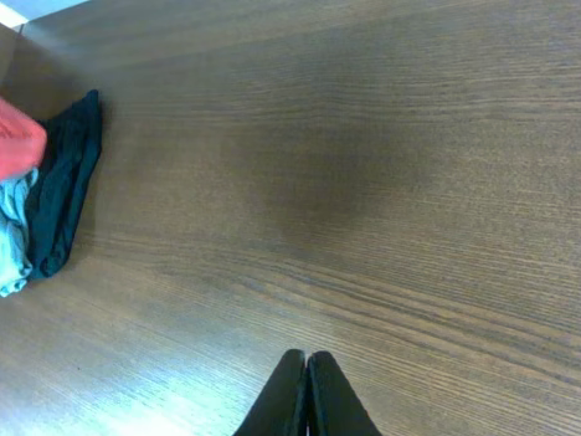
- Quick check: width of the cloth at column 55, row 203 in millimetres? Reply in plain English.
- To fit around the cloth at column 55, row 203, the fingers should spread 63 millimetres.
